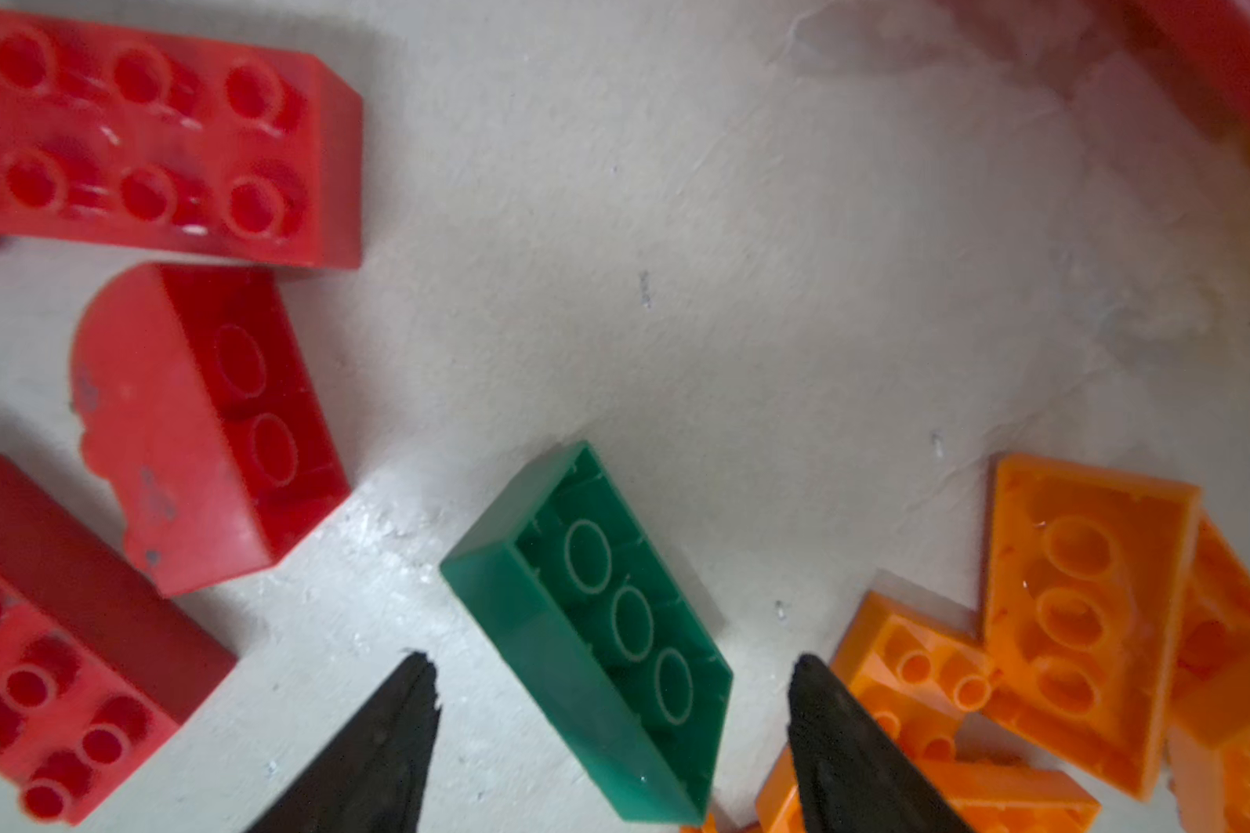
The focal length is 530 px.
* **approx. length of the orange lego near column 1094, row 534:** 64 mm
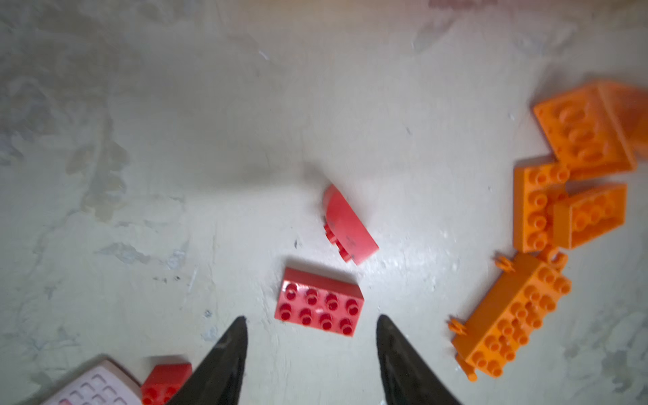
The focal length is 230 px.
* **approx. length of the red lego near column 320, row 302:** 63 mm
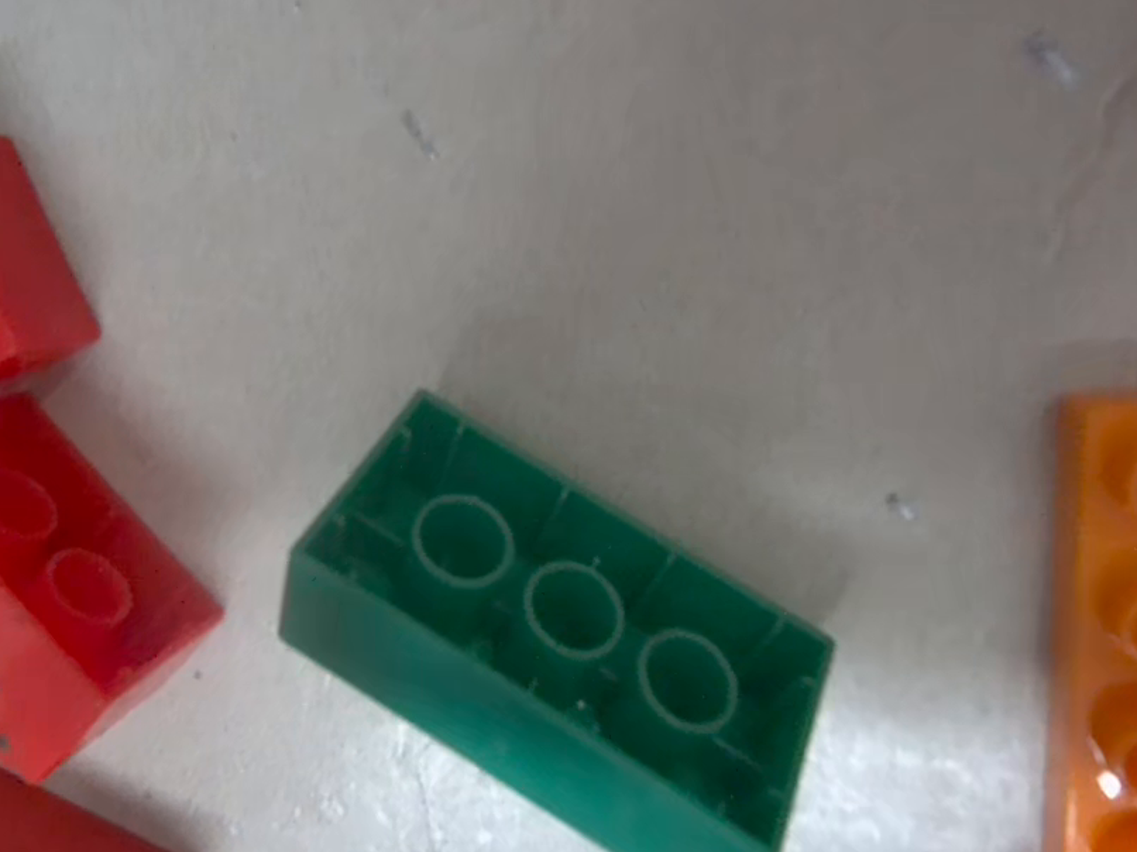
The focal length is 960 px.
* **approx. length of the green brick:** 63 mm
